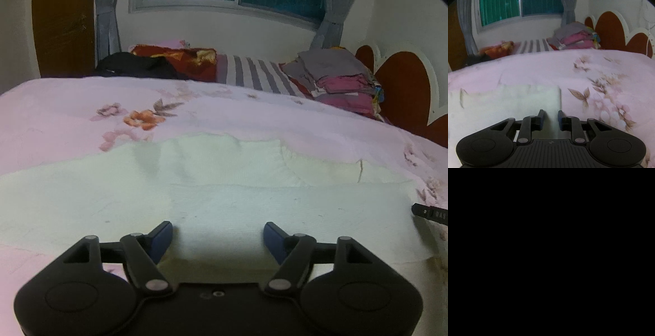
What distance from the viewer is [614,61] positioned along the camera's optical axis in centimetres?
29.8

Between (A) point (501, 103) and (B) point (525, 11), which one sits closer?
(A) point (501, 103)

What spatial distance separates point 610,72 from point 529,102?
0.809ft

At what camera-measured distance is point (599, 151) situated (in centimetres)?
4.1

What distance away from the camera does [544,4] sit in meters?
1.169

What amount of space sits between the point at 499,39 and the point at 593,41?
1525 mm

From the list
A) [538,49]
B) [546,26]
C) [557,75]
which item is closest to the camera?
[557,75]

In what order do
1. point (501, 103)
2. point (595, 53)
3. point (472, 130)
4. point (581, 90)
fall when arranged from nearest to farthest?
point (472, 130) → point (501, 103) → point (581, 90) → point (595, 53)

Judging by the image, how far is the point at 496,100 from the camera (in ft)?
0.579

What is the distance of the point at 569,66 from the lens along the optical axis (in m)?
0.270

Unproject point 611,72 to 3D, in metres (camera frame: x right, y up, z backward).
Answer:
(0.190, 0.044, -0.246)

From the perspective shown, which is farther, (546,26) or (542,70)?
(546,26)

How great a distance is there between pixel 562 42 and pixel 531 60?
0.922 metres

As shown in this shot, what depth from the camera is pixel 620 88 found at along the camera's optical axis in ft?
0.649

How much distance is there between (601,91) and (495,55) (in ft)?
3.480

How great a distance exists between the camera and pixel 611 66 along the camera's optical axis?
269mm

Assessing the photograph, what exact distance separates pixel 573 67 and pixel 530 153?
0.843 ft

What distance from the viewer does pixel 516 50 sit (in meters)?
1.186

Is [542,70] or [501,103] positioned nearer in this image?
[501,103]

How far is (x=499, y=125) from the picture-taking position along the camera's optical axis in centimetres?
7.3

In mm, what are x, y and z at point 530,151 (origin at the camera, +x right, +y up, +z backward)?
(-11, -37, -45)

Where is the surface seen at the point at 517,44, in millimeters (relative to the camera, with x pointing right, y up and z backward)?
(-520, 705, -1415)

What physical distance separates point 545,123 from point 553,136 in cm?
2.2
